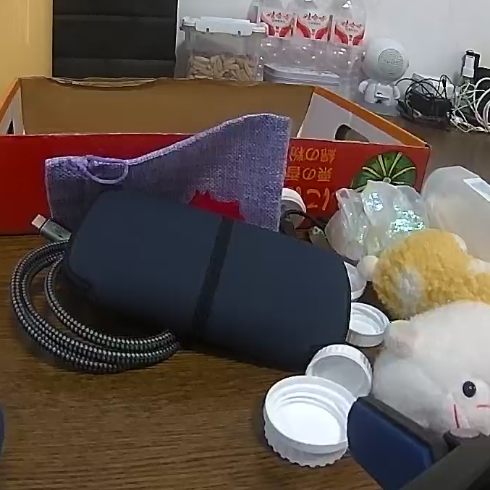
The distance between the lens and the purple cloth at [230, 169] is 0.322 meters.
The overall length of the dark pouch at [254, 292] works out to 0.141 meters.
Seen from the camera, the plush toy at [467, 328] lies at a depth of 0.213 meters.
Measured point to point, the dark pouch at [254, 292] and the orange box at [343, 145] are 0.175 meters apart.
